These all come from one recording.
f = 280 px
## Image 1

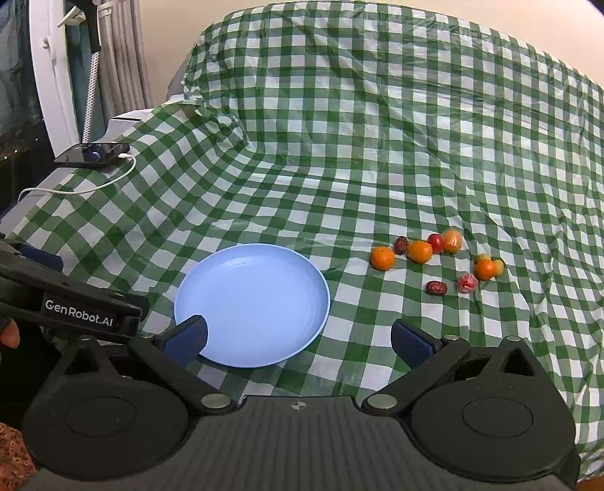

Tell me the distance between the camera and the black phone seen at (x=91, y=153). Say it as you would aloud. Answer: thirty-seven centimetres
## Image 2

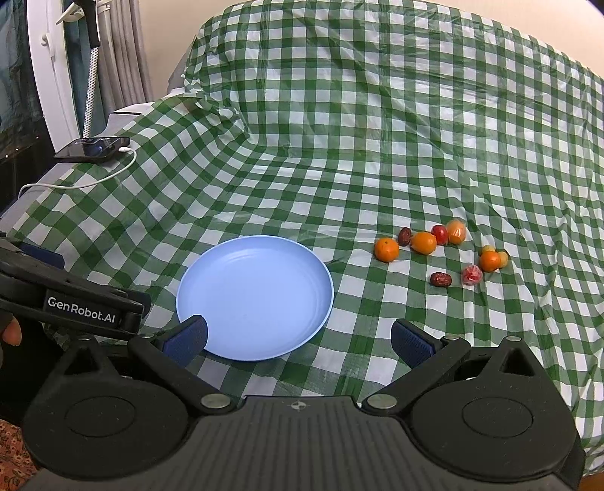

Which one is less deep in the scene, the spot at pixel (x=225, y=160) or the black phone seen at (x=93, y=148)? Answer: the black phone seen at (x=93, y=148)
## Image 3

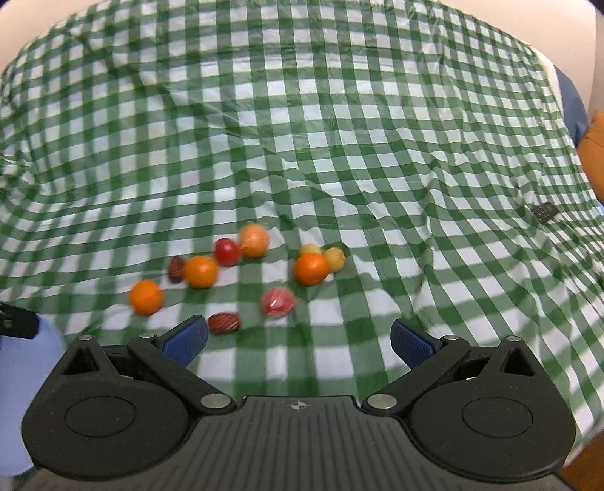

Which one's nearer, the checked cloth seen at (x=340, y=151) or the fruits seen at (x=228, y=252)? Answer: the fruits
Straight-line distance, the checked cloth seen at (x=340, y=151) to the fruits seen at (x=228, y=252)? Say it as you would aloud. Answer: thirty centimetres
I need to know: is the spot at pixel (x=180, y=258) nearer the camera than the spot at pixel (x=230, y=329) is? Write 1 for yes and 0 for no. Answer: 0
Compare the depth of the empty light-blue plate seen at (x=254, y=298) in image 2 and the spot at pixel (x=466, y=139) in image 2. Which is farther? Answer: the spot at pixel (x=466, y=139) in image 2
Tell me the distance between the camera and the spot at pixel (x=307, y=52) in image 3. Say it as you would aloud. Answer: forty-six centimetres
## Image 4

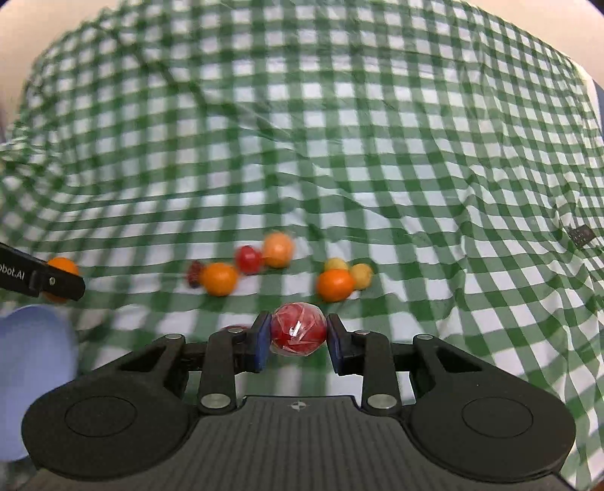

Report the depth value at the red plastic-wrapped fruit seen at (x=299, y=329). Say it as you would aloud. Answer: thirteen centimetres
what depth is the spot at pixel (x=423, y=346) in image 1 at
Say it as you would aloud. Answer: nine centimetres
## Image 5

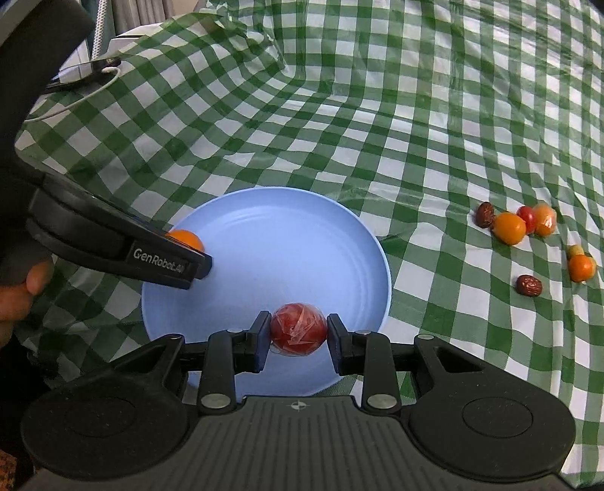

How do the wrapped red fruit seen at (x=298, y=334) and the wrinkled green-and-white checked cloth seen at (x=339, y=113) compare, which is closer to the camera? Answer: the wrapped red fruit
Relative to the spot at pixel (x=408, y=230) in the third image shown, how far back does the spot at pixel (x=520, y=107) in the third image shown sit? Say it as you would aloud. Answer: fourteen centimetres
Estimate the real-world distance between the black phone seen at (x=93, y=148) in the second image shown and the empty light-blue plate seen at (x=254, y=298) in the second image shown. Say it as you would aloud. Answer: thirty-eight centimetres
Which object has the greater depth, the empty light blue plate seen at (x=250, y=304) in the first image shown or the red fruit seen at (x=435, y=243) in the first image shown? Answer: the red fruit
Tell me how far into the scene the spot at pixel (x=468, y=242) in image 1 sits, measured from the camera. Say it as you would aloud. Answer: forty-six centimetres
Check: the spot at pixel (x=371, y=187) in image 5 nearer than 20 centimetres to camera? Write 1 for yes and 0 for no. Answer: 0
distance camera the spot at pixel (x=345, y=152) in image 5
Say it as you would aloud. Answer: thirty-six centimetres
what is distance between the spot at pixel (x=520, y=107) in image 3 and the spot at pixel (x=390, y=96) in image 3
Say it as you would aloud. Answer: forty-one centimetres
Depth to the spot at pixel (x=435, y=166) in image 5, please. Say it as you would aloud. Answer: thirty-four centimetres
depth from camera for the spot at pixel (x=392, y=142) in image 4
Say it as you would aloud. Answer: forty-seven centimetres
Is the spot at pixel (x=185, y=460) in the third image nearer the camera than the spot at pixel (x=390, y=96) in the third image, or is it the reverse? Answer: the spot at pixel (x=185, y=460) in the third image
